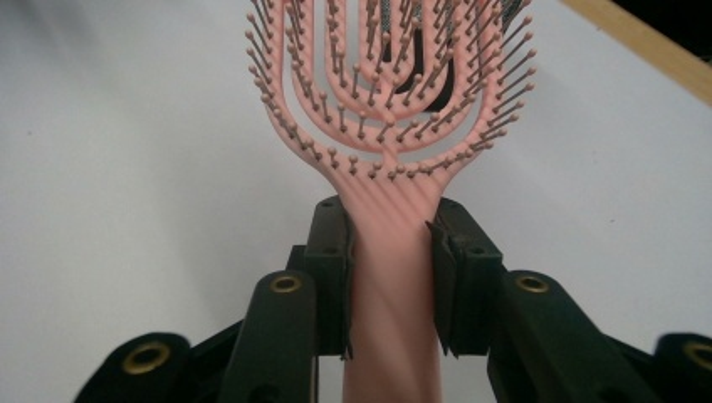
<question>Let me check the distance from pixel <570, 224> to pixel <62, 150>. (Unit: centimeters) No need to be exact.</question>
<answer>29 cm</answer>
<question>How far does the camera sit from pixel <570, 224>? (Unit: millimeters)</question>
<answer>210 mm</answer>
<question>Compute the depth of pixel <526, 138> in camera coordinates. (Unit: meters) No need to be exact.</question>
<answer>0.24 m</answer>
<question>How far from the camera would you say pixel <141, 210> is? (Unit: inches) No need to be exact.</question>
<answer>7 in</answer>
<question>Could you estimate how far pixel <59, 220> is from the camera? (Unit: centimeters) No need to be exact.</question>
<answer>18 cm</answer>
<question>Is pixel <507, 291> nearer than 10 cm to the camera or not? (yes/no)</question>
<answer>Yes</answer>
